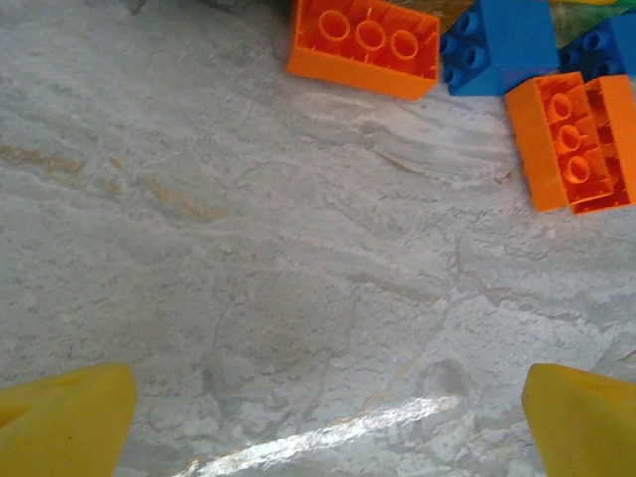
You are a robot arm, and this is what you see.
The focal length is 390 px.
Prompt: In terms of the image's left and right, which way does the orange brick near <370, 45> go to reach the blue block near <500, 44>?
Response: right

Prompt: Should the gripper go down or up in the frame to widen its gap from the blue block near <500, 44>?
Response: down

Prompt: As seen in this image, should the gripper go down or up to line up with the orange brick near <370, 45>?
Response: up

